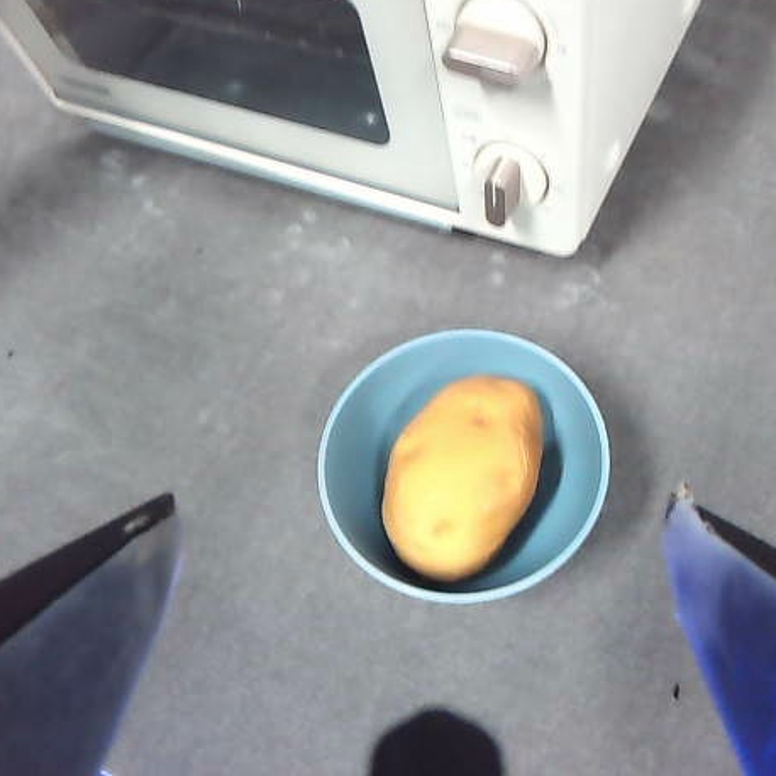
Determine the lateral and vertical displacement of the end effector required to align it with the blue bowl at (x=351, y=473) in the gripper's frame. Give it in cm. 3.2 cm to the left, then 9.5 cm down
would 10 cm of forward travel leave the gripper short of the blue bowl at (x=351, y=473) Yes
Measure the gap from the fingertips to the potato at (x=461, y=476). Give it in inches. About 7.0 in
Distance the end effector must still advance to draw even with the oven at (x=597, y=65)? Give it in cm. About 20.6 cm
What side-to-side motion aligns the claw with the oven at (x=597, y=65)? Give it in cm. 6.8 cm to the right
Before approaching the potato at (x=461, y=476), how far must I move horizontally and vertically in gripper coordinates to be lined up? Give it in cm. 1.6 cm to the right, then 8.1 cm down
